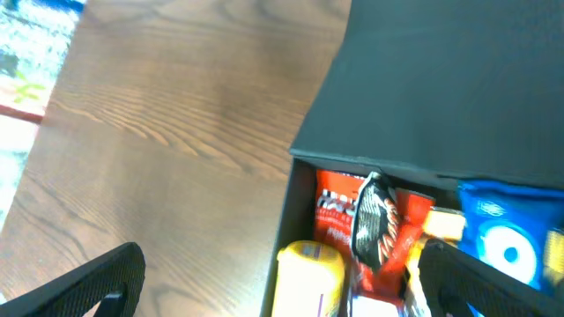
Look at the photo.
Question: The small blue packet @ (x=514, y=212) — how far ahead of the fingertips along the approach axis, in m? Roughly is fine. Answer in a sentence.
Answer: In the gripper's forward direction, the gap from the tips to the small blue packet @ (x=514, y=212) measures 0.07 metres.

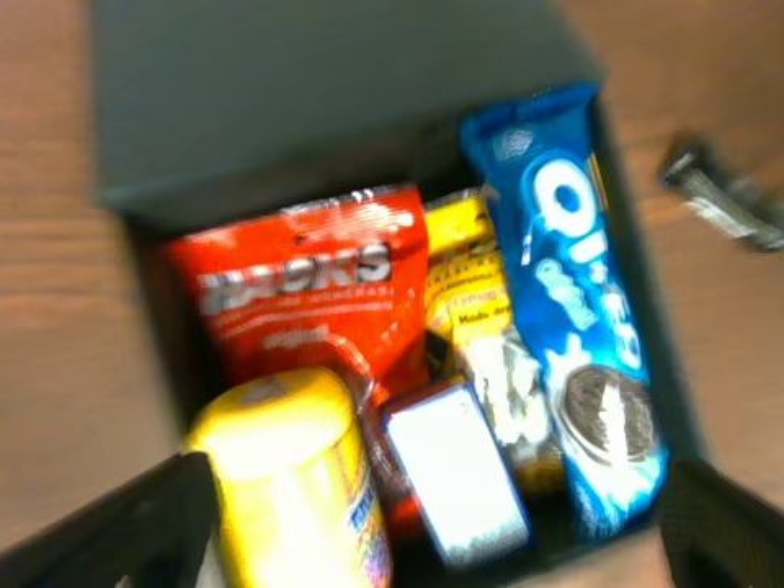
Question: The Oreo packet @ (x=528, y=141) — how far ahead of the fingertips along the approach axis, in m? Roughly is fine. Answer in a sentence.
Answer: In the gripper's forward direction, the gap from the tips to the Oreo packet @ (x=528, y=141) measures 0.13 metres.

